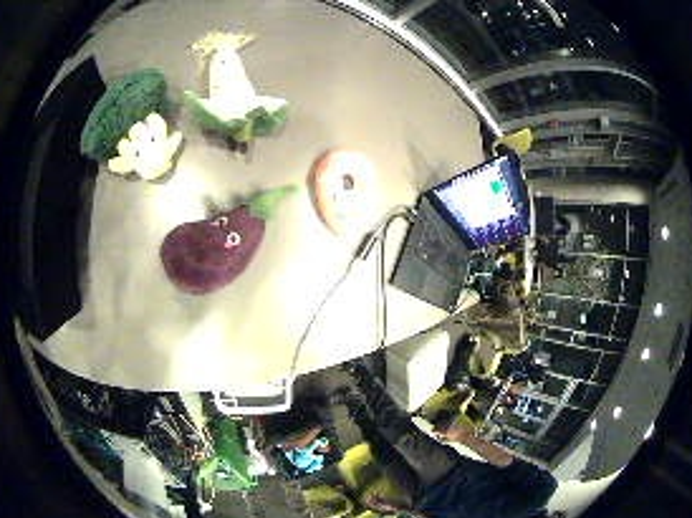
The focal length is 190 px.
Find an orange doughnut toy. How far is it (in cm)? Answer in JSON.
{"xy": [339, 200], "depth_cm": 32.2}
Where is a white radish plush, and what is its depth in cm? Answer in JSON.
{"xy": [241, 114], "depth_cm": 19.5}
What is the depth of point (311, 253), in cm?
32.8
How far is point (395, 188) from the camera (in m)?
0.43
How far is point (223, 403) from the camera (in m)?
0.66
